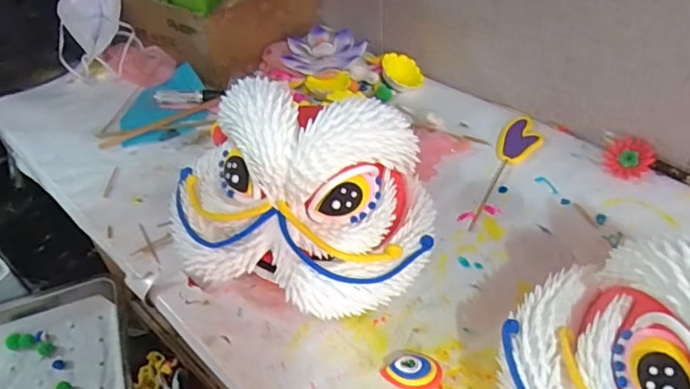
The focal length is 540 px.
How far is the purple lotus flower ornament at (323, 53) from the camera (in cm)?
71.5
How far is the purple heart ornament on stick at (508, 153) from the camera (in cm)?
56.8
